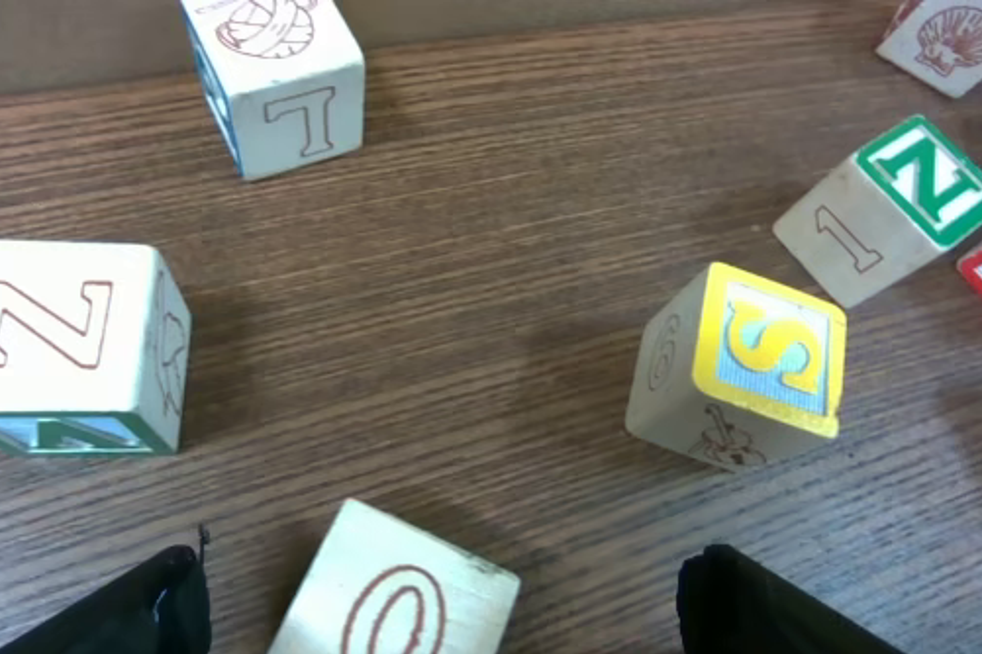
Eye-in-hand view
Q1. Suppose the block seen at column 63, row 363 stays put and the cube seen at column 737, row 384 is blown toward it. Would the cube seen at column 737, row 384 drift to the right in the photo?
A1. no

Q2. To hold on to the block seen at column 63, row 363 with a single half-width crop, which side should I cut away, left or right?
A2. right

